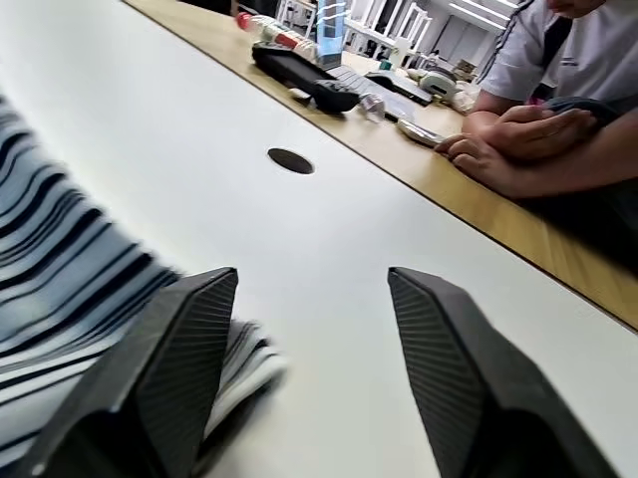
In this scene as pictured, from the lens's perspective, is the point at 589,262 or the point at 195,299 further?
the point at 589,262

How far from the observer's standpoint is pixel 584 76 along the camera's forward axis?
1.791ft

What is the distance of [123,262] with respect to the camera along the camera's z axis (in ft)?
0.465

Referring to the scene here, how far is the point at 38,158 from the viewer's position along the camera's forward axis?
17.1 centimetres

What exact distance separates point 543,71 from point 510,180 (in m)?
0.414

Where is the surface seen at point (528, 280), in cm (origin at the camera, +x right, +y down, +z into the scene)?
(21.5, 2.4, 30.7)

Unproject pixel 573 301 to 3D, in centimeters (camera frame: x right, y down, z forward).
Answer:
(26.1, 4.5, 30.8)

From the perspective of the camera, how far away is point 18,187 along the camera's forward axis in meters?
0.153

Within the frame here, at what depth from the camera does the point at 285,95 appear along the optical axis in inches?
19.60

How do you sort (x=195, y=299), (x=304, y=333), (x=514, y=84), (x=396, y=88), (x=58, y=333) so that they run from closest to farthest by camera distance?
(x=195, y=299) < (x=58, y=333) < (x=304, y=333) < (x=514, y=84) < (x=396, y=88)

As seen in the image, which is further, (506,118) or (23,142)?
(506,118)

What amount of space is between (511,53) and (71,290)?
0.957 metres

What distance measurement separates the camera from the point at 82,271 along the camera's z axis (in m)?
0.134

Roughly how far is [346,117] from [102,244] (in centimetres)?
48.0

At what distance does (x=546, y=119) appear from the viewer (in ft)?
1.546

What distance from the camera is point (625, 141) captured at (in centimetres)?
41.2

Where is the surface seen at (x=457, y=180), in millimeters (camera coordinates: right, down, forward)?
(223, -122, 483)

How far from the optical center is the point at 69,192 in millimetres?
161

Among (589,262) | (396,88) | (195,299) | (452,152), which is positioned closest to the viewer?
(195,299)

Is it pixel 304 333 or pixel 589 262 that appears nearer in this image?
pixel 304 333

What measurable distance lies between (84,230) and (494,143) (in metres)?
0.595

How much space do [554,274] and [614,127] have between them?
269 millimetres

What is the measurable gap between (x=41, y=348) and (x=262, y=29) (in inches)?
29.22
